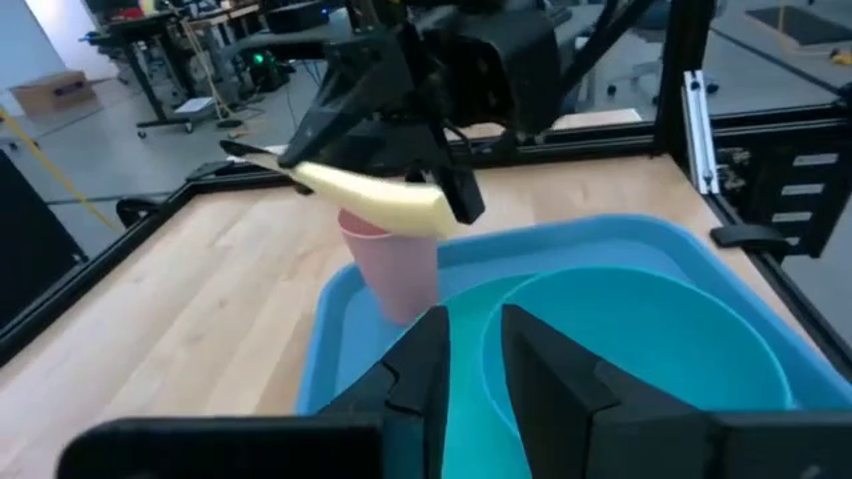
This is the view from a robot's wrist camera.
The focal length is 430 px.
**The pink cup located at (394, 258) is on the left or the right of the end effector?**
left

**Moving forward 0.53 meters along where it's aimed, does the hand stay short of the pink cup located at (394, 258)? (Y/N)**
N.

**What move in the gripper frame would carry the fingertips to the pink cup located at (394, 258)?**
0.038 meters to the left, 0.069 meters down, 0.213 meters forward.

